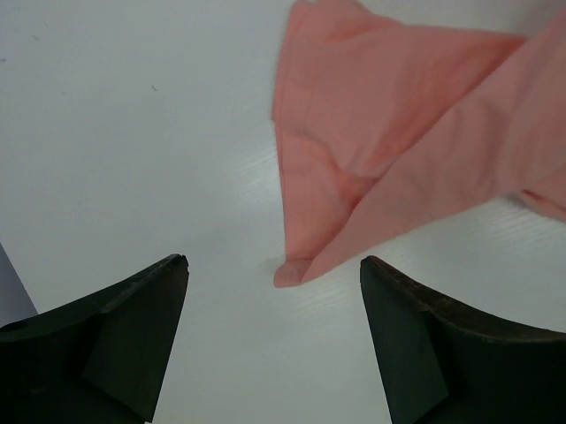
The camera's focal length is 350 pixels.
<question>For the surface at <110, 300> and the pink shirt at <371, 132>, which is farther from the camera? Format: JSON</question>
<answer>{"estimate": "pink shirt at <371, 132>"}</answer>
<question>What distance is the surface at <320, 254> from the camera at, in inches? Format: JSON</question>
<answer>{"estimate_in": 11.8}</answer>
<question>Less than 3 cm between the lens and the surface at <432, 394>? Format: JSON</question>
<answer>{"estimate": false}</answer>
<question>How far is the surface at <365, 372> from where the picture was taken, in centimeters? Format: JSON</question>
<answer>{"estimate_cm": 33.9}</answer>
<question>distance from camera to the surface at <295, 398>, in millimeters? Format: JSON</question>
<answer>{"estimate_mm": 364}</answer>
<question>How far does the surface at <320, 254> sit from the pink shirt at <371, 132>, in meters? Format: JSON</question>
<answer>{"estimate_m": 0.111}</answer>
